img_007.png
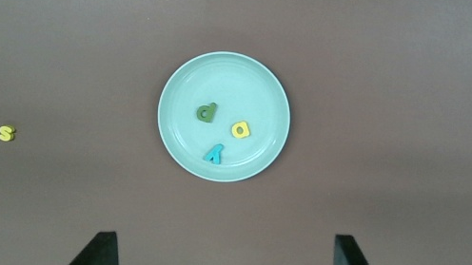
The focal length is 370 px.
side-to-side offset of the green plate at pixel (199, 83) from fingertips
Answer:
6.8 centimetres left
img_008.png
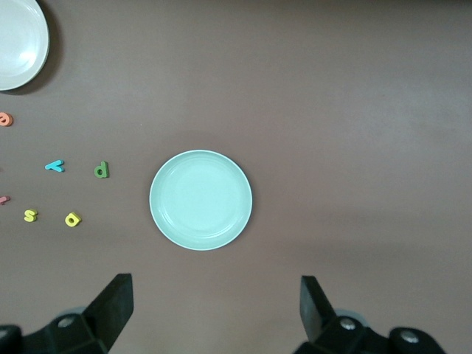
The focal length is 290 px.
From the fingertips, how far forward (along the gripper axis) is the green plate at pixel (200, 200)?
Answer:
40.8 centimetres
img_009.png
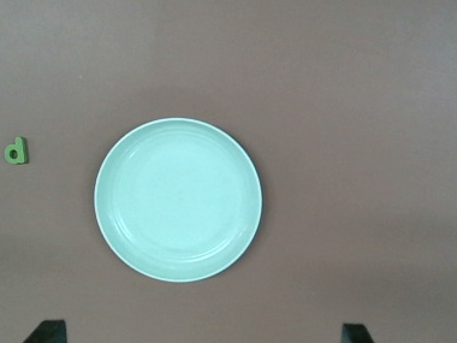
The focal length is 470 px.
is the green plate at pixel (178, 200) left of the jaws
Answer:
Yep
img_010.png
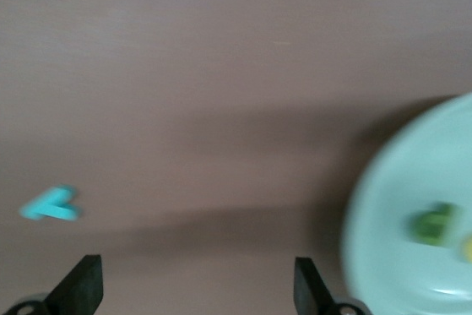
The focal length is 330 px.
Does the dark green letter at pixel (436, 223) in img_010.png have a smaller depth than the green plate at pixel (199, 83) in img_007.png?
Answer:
Yep
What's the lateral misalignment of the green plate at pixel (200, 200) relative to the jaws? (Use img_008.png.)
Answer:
5.9 centimetres left
